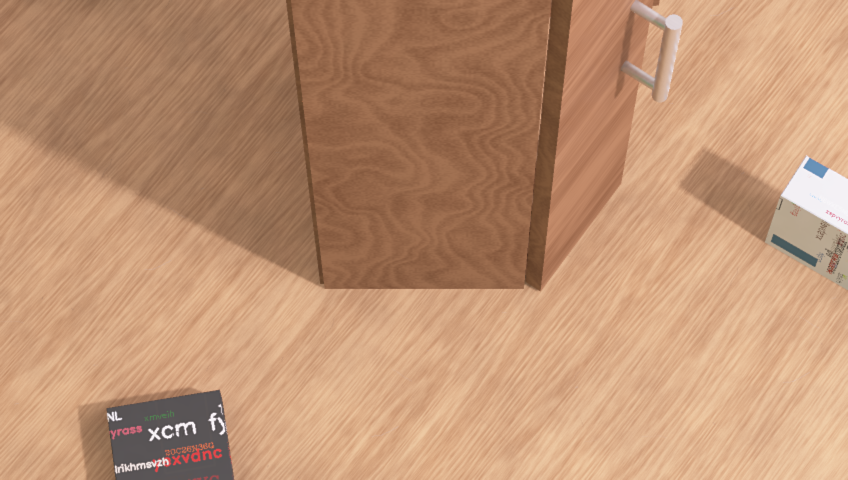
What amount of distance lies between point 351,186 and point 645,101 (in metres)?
0.337

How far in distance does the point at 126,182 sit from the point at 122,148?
2.9cm

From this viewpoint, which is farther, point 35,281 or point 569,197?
point 35,281

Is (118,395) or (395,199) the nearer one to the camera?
(395,199)

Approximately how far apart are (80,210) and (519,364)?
1.181 feet

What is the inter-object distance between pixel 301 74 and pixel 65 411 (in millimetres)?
431

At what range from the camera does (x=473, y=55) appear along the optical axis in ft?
4.921

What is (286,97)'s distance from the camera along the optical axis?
1.931m

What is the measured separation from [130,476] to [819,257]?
539 millimetres

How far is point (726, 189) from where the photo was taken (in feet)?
6.233

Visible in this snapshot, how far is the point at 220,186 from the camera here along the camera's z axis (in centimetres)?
190.3

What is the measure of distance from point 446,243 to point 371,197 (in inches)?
3.94

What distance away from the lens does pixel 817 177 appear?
180.2cm

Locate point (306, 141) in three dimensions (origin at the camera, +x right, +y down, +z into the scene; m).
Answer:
(-0.078, -0.065, 1.628)

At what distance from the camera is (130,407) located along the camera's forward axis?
71.13 inches

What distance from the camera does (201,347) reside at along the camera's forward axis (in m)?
1.853

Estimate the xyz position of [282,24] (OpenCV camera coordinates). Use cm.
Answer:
(-11.3, -17.2, 195.5)

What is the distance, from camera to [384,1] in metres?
1.435

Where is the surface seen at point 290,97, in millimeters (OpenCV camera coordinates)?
(-105, -112, 1931)

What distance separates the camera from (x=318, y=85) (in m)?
1.539
